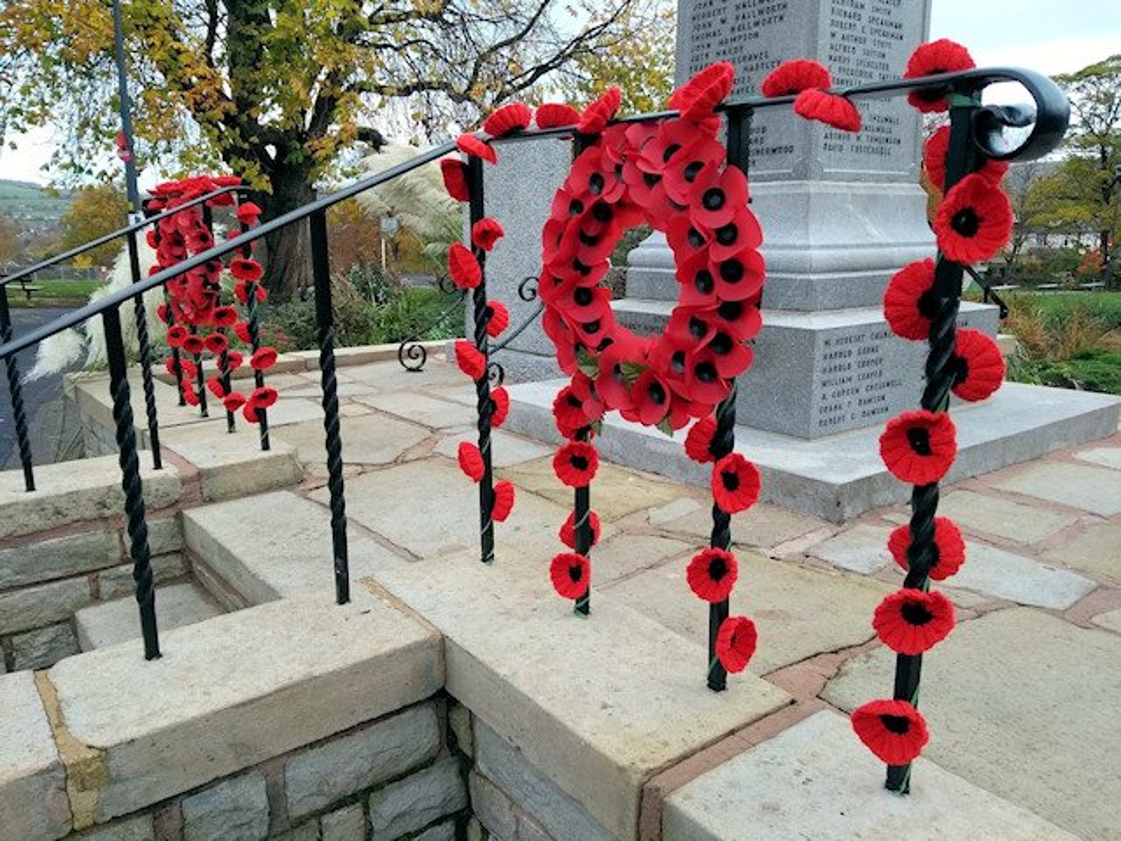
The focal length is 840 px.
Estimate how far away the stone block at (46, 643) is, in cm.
325.0
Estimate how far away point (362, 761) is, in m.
1.99
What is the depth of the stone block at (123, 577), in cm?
333.3
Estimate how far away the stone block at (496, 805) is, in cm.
208.0
